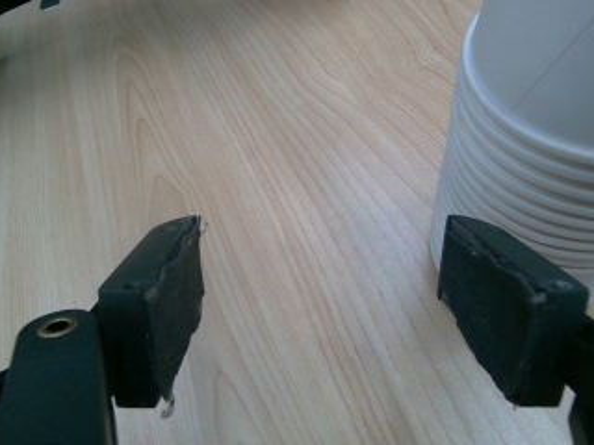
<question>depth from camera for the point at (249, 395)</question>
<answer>17.0 cm</answer>
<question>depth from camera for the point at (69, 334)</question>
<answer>6.5 cm</answer>
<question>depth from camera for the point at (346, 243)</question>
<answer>19.8 cm</answer>
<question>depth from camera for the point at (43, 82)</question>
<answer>32.8 cm</answer>
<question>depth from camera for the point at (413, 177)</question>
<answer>21.1 cm</answer>
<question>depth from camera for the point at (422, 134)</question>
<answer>22.4 cm</answer>
